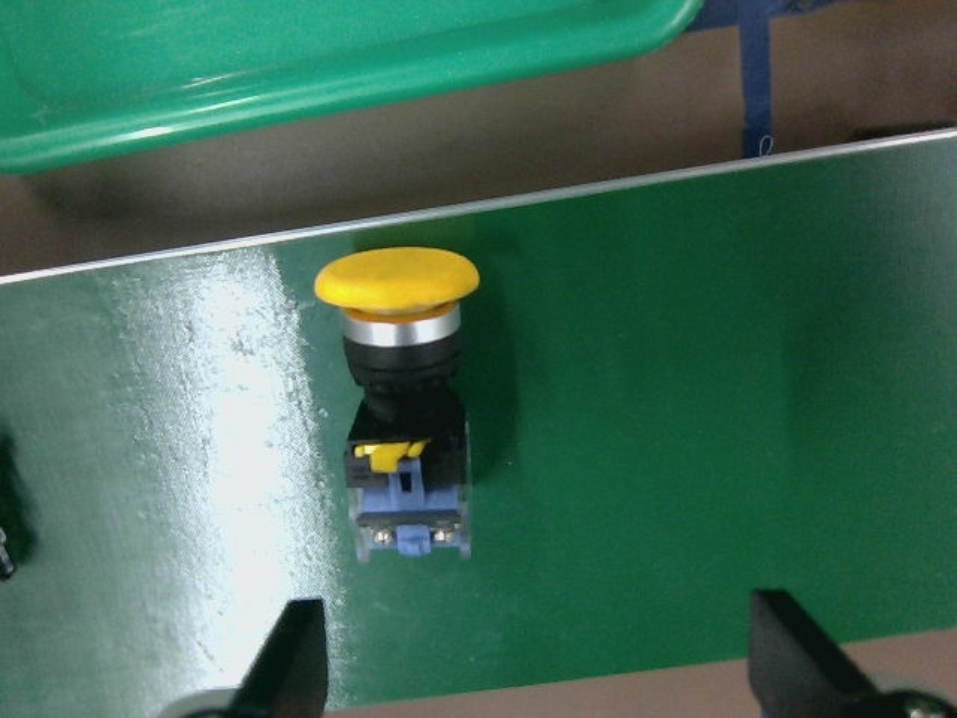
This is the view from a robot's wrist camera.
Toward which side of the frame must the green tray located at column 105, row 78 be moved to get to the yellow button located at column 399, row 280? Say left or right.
right
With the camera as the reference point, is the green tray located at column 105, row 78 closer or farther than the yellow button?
farther
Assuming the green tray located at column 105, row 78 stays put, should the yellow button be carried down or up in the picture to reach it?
up
